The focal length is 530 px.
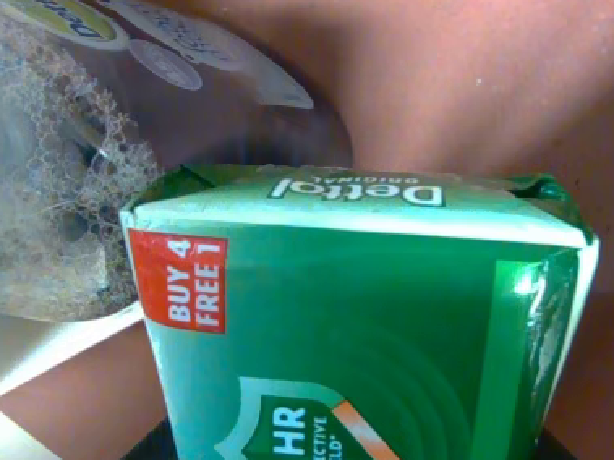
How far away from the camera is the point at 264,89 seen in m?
0.131

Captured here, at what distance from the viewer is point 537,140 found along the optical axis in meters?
0.143

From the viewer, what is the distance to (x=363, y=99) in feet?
0.531

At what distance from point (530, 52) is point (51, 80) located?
0.118 metres

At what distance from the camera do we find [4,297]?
87 millimetres

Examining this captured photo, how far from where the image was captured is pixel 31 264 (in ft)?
0.270

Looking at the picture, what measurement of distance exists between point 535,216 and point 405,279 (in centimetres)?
1.7

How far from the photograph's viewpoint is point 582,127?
13.8 centimetres

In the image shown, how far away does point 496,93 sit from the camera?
5.72 inches

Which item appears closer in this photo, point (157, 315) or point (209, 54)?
point (157, 315)

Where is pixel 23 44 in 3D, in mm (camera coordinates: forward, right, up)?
(82, -42, 27)

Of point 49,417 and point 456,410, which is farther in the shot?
point 49,417

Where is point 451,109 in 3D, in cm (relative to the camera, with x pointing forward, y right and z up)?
(15.2, 4.2, 3.5)

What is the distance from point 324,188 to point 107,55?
0.048 meters

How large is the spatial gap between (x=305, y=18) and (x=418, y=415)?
136 millimetres

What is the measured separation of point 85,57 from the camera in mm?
86

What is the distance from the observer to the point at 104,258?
0.277ft

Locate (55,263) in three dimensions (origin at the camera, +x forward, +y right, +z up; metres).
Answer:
(0.084, -0.038, -0.005)

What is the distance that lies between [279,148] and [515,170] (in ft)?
0.232

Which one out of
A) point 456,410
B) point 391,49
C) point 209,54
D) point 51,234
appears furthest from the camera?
point 391,49

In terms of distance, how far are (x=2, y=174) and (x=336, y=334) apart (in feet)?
0.175

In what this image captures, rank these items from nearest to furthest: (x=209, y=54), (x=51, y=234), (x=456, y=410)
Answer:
(x=456, y=410) < (x=51, y=234) < (x=209, y=54)

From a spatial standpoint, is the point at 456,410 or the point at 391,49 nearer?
the point at 456,410
